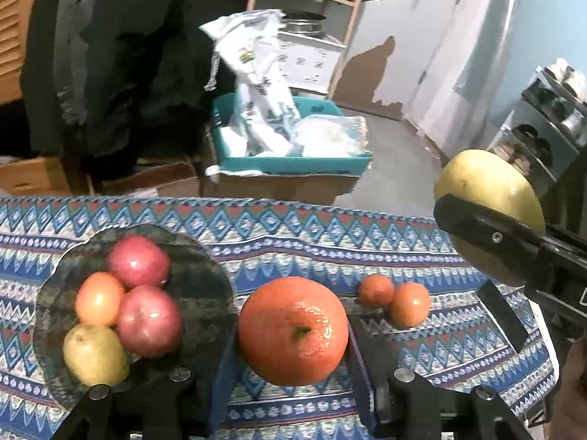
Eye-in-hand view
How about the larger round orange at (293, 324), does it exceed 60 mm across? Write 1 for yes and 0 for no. 0
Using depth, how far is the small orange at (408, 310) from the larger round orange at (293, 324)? About 289 mm
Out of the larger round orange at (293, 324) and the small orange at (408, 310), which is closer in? The larger round orange
